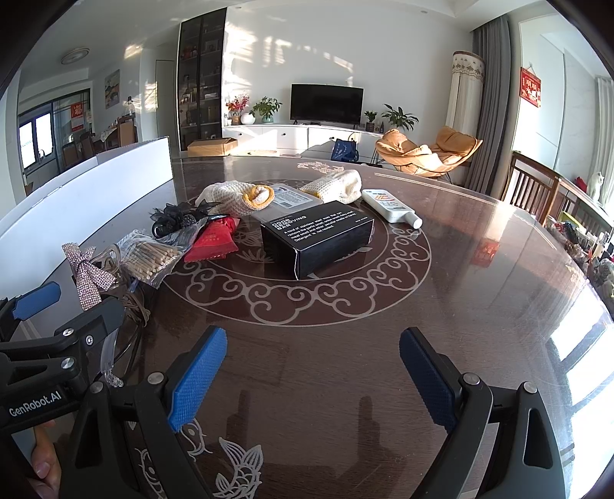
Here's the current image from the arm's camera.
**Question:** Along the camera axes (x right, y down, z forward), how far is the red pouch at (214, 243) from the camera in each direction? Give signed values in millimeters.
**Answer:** (-79, -16, 178)

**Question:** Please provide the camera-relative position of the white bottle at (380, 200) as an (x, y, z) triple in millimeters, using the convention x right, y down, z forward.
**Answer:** (101, -94, 330)

